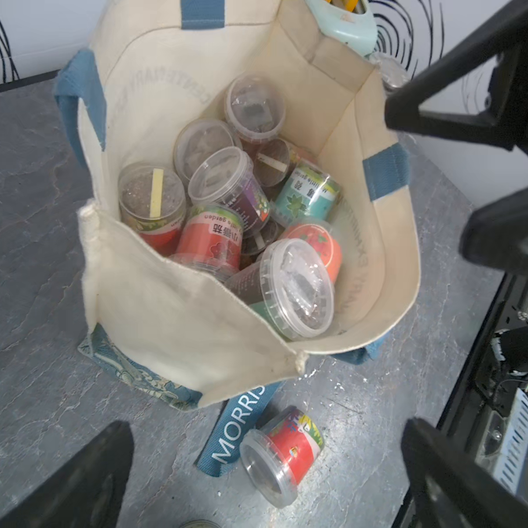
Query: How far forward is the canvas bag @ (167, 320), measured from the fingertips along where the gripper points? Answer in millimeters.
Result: Projected onto the approach axis, the distance from the fingertips to the canvas bag @ (167, 320) comes to 78 millimeters.
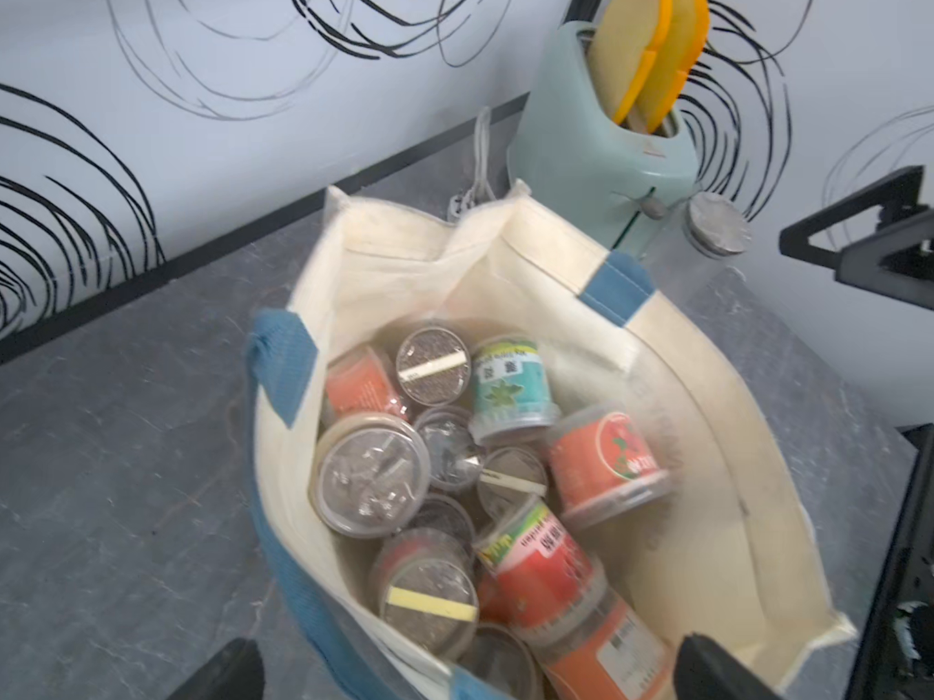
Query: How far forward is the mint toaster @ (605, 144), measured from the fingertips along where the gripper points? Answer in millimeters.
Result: Projected onto the approach axis, the distance from the fingertips to the mint toaster @ (605, 144) comes to 407 millimeters.
